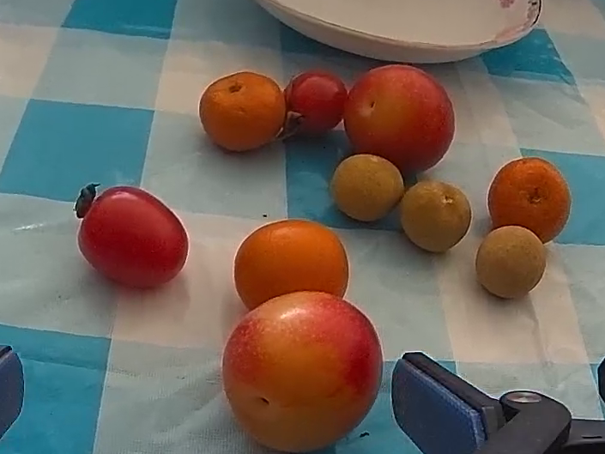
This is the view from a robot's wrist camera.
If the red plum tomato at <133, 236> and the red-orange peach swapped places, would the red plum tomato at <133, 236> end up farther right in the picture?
yes
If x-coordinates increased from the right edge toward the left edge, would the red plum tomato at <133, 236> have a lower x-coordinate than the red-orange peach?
no
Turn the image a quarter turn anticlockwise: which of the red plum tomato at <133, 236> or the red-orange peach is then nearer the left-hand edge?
the red plum tomato
